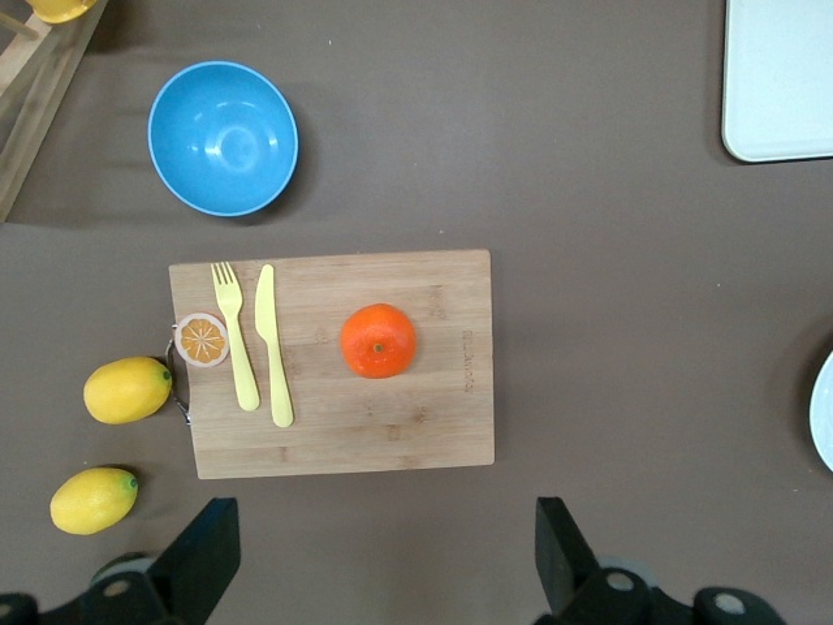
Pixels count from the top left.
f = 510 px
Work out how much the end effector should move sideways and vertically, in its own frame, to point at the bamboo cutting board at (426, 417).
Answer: 1.6 cm to the right and 7.9 cm down.
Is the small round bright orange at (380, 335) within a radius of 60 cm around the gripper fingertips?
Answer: Yes.
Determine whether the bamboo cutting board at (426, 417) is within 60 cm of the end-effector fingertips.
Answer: Yes.
